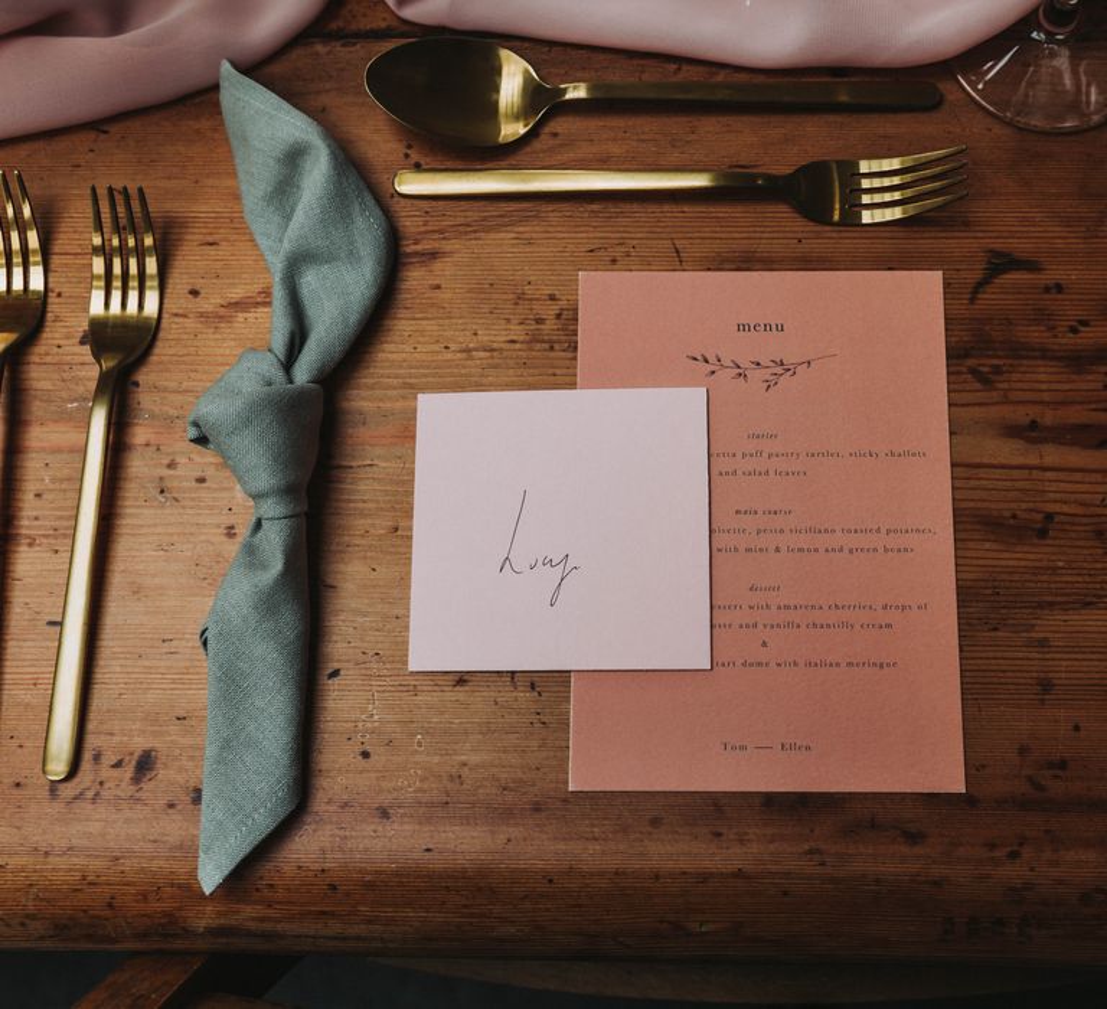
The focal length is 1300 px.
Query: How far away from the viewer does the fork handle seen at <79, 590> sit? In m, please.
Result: About 0.447 m.
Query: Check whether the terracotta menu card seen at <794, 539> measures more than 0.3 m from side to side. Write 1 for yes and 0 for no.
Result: 0
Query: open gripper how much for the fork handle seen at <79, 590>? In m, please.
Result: About 0.009 m.
